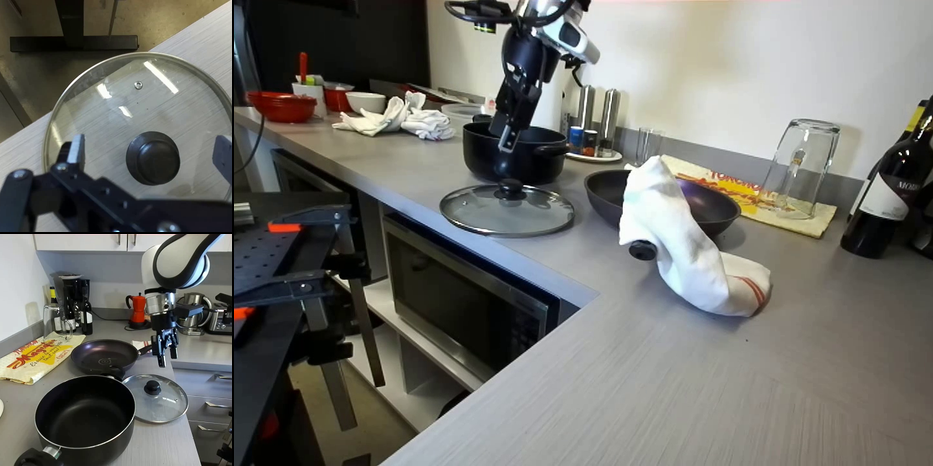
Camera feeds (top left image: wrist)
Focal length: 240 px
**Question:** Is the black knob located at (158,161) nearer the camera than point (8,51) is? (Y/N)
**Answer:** Y

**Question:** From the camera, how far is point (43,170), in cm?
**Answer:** 28.1 cm

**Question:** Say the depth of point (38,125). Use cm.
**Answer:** 28.9 cm

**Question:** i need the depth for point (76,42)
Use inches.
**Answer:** 41.5 in

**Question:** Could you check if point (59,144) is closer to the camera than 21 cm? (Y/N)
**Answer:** N

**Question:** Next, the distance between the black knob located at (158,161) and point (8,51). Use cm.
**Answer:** 118.7 cm

